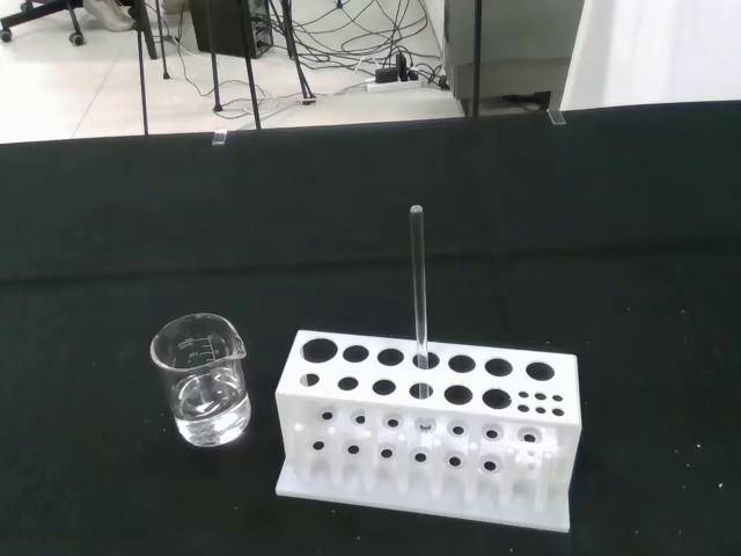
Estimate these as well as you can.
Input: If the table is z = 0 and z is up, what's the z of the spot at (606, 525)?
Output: approximately 0.0cm
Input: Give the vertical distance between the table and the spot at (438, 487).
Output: approximately 1.7cm
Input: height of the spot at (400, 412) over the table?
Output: approximately 8.0cm
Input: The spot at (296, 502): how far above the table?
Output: approximately 0.0cm
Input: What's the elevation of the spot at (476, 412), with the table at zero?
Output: approximately 8.8cm
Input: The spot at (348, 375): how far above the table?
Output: approximately 8.8cm
